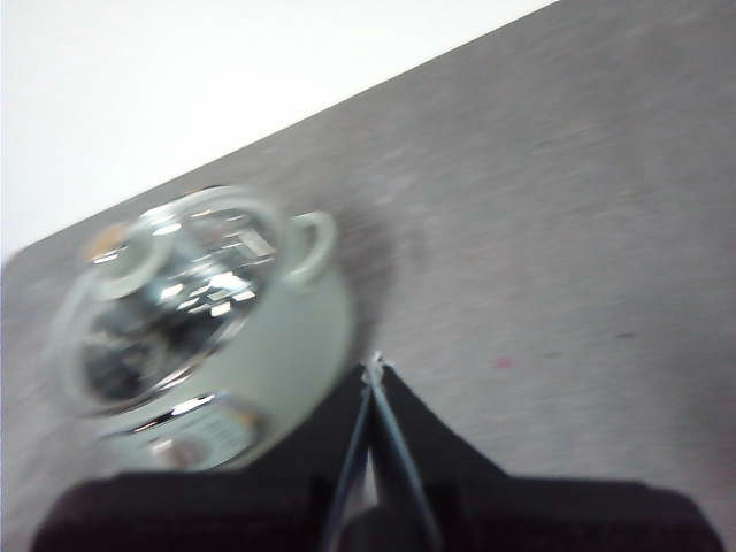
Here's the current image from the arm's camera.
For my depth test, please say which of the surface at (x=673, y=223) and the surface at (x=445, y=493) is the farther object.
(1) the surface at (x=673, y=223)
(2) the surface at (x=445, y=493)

1

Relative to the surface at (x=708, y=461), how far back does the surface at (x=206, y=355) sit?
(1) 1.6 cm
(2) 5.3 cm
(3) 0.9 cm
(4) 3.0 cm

2

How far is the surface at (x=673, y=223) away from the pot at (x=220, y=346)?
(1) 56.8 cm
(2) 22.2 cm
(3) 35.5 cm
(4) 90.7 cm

3

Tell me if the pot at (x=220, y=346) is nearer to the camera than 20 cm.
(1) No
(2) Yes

1

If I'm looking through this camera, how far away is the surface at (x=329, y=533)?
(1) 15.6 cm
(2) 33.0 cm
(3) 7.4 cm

3

